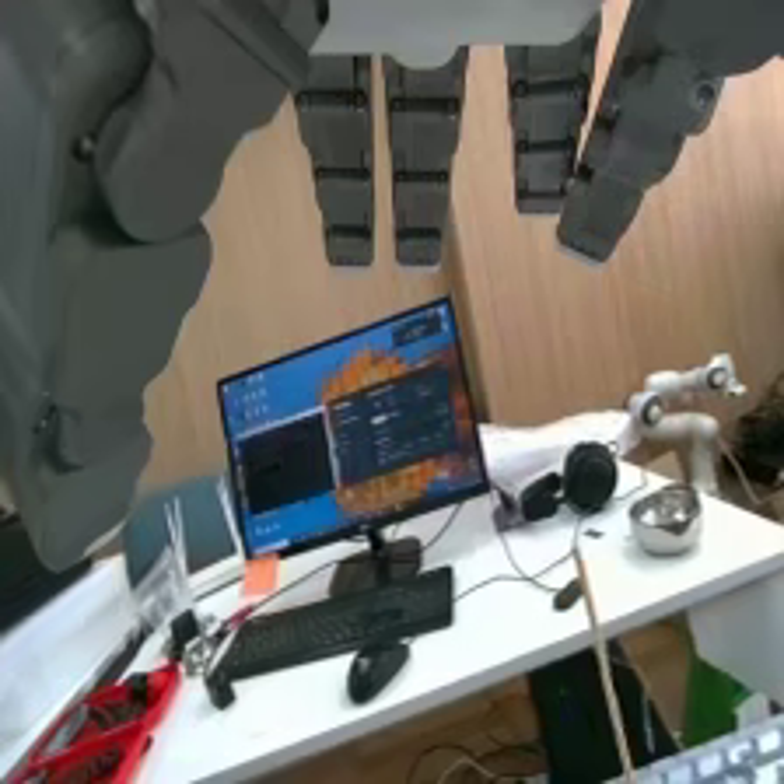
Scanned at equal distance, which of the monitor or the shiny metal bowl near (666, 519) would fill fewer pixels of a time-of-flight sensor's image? The shiny metal bowl
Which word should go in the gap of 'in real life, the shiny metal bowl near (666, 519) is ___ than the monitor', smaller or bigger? Smaller
